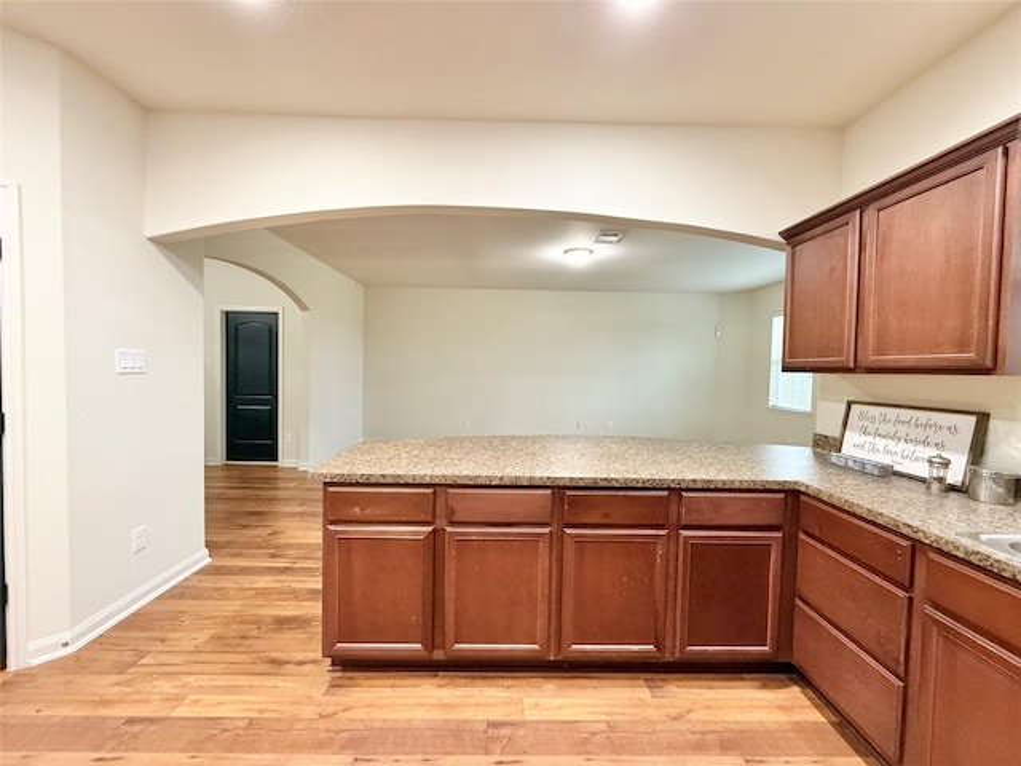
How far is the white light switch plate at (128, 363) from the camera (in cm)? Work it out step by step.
Endpoints: (115, 361), (146, 361)
Physical span ≈ 16.1 cm
Span in pixels = 146 − 115 = 31 px
Focal length ≈ 490 px
Depth = focal length × physical span ÷ span in pixels = 490 × 16.1 ÷ 31 = 254.5 cm
